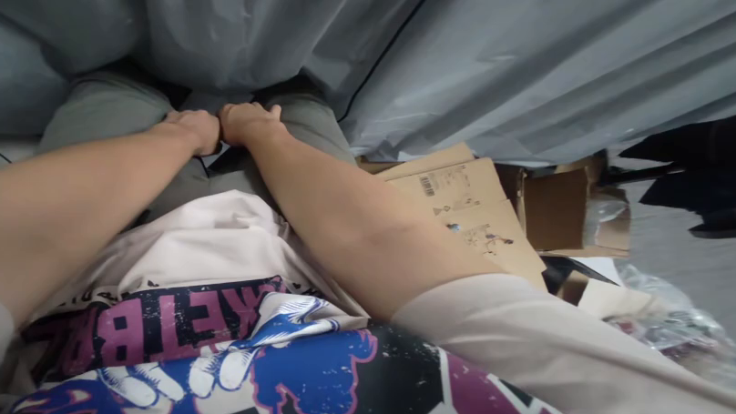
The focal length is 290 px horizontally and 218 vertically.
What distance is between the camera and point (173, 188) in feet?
0.835

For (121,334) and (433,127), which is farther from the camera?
(433,127)

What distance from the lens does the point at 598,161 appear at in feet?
4.342

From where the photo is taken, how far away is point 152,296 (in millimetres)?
135

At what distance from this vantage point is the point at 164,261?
162mm

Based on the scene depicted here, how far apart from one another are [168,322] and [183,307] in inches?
0.56

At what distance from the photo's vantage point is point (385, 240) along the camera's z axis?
198 millimetres

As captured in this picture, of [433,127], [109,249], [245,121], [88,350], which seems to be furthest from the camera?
[433,127]

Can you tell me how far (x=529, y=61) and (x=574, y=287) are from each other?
102.3 cm

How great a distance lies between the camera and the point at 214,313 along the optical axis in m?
0.160

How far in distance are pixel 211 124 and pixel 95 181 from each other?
265 mm

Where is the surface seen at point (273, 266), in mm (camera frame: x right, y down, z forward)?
(-71, 60, 210)

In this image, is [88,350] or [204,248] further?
[204,248]

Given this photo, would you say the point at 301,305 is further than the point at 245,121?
No

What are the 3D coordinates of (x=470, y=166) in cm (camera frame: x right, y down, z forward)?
(23.6, -12.5, 86.8)

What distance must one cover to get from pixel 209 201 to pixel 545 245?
1.097 metres

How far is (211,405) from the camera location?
97 millimetres

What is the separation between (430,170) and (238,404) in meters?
0.762

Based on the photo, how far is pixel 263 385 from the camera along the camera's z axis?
0.339 feet

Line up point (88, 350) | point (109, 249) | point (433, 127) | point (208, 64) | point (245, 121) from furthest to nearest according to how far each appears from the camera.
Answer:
point (433, 127) → point (208, 64) → point (245, 121) → point (109, 249) → point (88, 350)

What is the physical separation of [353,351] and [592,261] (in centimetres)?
163.5

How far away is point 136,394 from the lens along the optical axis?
93 millimetres

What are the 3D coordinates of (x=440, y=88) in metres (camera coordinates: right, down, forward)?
(0.097, -0.234, 0.538)
